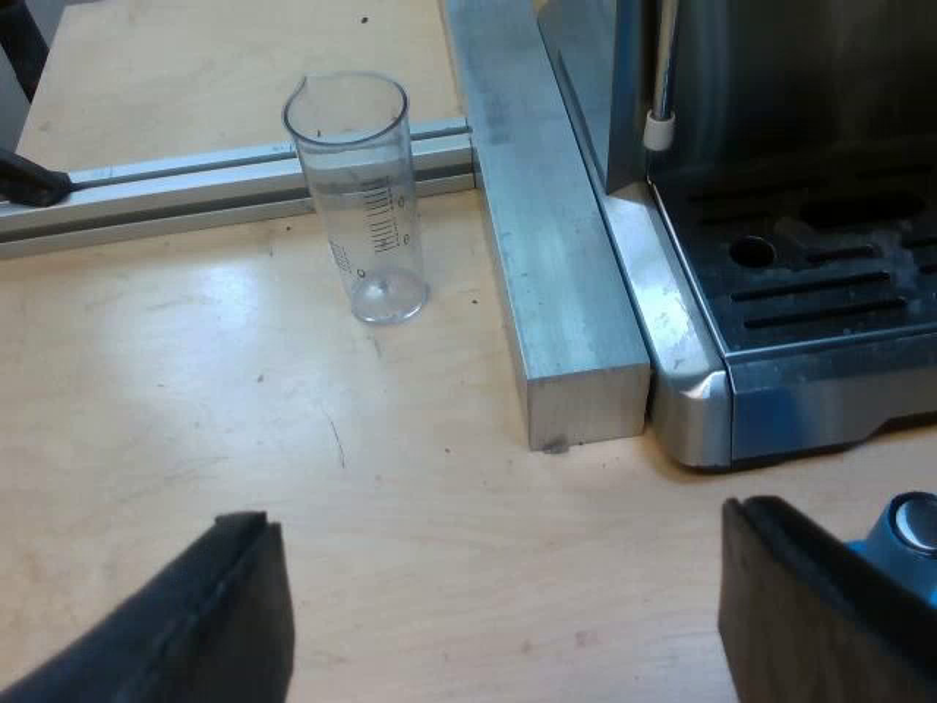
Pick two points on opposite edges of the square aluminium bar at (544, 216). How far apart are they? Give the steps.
Real size: about 5.2 cm
Edge pixels: (487, 228), (597, 207)
Apparent size = sqrt((597 - 487)^2 + (228 - 207)^2) = 112 px
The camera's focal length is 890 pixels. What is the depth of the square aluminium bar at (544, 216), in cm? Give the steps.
Distance from the camera = focal length * real size / apparent size = 890 * 5.2 / 112 = 41.3 cm
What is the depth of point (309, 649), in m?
0.343
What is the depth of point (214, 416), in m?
0.419
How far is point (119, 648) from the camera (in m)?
0.083
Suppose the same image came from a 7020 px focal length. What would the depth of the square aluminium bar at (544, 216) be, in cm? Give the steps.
Distance from the camera = focal length * real size / apparent size = 7020 * 5.2 / 112 = 325.9 cm
